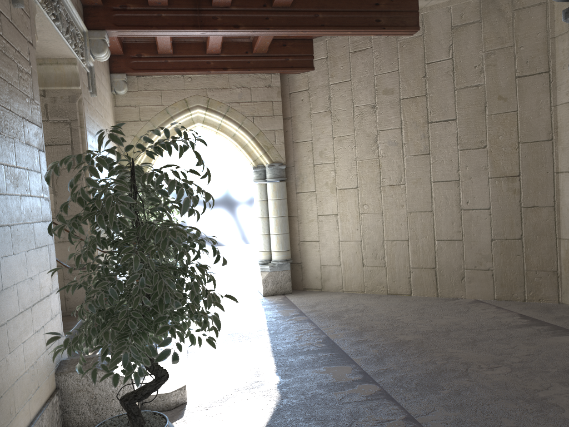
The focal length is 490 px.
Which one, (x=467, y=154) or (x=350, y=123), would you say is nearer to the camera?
(x=467, y=154)

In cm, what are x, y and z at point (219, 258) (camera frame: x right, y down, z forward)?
(-30, 10, 223)

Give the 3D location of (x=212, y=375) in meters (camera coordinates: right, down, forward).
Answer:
(-0.54, 1.03, 3.66)

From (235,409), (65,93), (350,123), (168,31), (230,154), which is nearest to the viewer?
(235,409)

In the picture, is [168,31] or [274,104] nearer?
[168,31]

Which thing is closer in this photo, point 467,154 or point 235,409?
point 235,409

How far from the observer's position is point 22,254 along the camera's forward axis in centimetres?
237

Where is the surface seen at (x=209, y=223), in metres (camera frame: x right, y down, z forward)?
(-1.26, -0.22, 8.28)

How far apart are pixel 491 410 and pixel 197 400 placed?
179 cm

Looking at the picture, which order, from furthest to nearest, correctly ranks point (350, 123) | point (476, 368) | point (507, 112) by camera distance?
point (350, 123)
point (507, 112)
point (476, 368)

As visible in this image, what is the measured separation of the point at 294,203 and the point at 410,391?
4.01 metres

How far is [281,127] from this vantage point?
21.5 ft

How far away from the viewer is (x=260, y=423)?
281cm

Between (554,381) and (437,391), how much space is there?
76 centimetres

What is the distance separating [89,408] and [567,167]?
15.6ft

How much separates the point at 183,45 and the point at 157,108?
0.84 metres

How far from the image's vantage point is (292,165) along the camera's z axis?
22.2ft

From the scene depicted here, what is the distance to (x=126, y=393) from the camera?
2.18 m

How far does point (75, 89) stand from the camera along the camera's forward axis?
413cm

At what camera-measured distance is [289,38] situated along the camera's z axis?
6.33 metres

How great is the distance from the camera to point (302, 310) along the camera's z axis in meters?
5.62

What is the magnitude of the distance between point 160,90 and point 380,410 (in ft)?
16.0

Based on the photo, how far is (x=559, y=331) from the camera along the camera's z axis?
13.7ft
